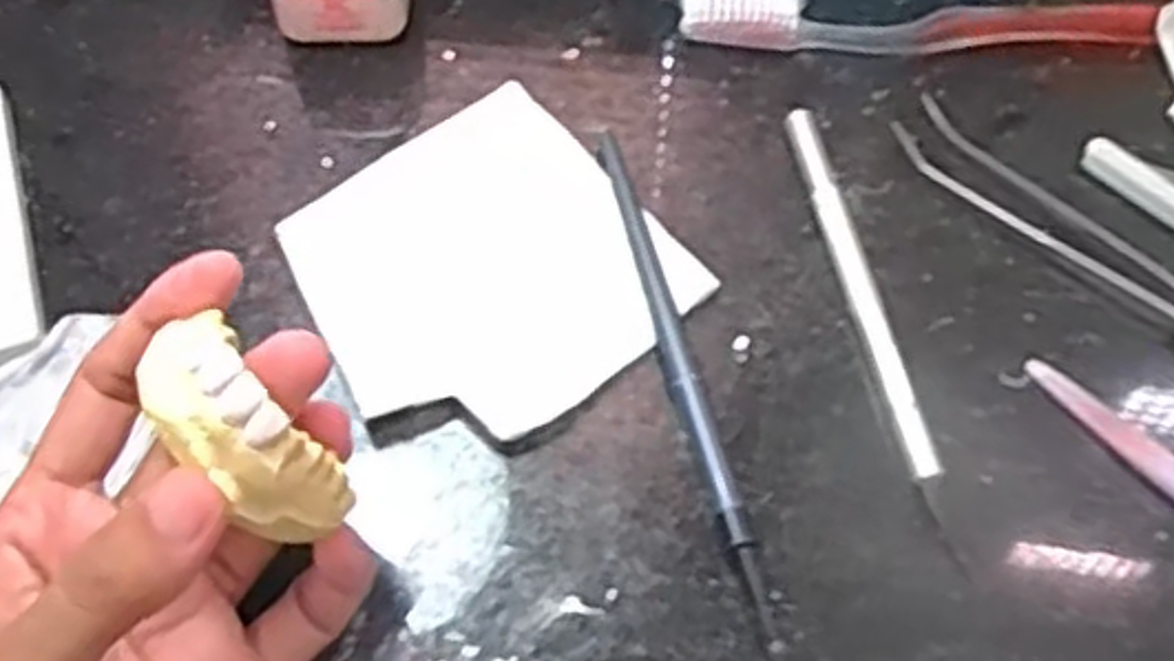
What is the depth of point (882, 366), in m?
0.365
